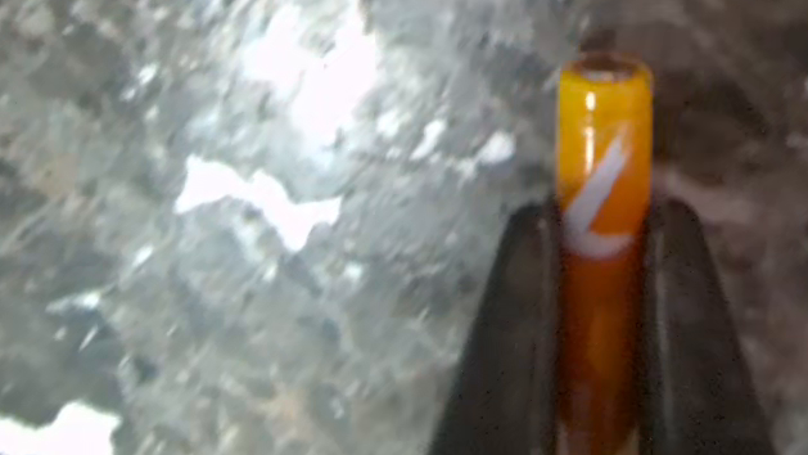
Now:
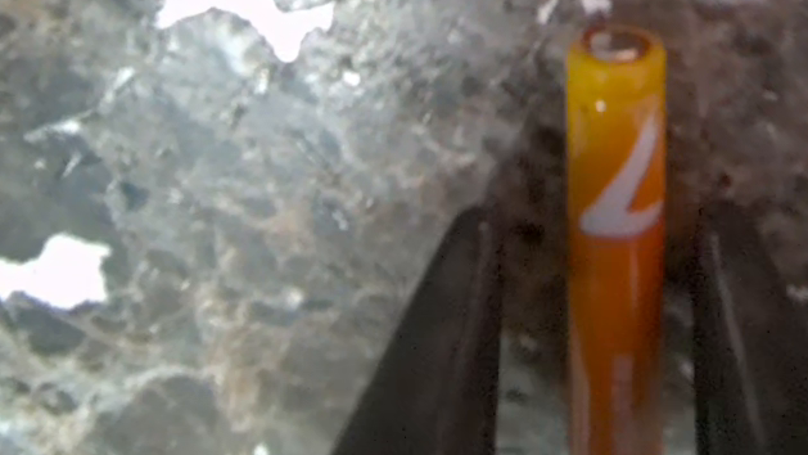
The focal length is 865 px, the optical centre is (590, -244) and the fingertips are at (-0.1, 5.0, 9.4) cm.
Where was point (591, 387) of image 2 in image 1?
out of view
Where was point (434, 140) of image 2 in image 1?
[429, 337]
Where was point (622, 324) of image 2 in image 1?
out of view
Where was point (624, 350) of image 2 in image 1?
out of view
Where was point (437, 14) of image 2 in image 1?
[437, 215]
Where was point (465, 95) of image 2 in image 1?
[460, 295]
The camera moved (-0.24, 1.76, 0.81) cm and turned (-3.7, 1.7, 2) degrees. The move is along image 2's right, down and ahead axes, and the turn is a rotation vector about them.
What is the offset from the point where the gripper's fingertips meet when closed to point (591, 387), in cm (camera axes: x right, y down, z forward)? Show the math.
Match in image 1: out of view, so can't triangulate
Depth ≈ 9.2 cm
Right of the camera ≈ 0.0 cm
Down from the camera ≈ 6.2 cm
From the fingertips = (right, down, depth) - fingertips = (0.0, 6.2, 9.2) - (-0.1, 5.0, 9.4) = (0.1, 1.2, -0.2) cm
Between the fingers? yes
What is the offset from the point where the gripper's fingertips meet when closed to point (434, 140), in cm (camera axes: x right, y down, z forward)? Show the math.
Match in image 1: (429, 337)
Lens distortion: small, but non-square pixels can throw off triangulation
Depth ≈ 9.7 cm
Right of the camera ≈ -1.8 cm
Down from the camera ≈ 4.0 cm
From the fingertips = (right, down, depth) - fingertips = (-1.8, 4.0, 9.7) - (-0.1, 5.0, 9.4) = (-1.7, -1.0, 0.3) cm
Between the fingers? maybe
